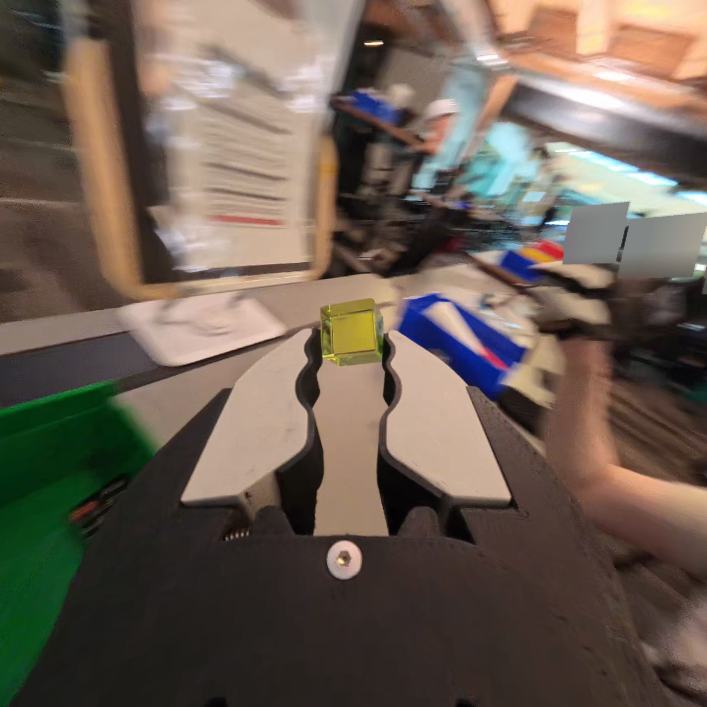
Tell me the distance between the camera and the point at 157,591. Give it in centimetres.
4.5 cm

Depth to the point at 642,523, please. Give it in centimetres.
40.7 cm

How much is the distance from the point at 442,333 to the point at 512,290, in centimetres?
150.1 cm

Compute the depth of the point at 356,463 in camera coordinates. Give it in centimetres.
42.9 cm

